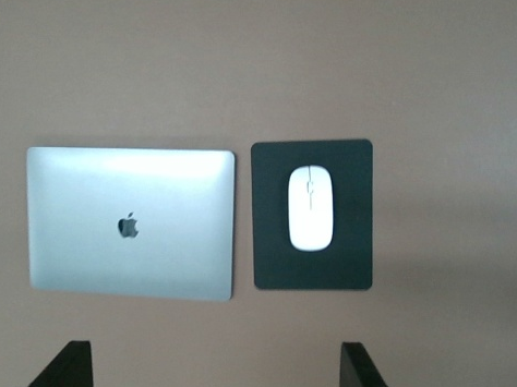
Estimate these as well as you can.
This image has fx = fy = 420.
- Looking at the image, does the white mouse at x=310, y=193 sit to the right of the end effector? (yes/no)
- yes
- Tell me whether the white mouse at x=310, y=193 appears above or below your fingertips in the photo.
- Above.
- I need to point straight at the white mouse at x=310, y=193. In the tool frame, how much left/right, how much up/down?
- Right by 10.0 cm, up by 4.1 cm.
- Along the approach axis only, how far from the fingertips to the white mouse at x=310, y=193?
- Approx. 40.5 cm.
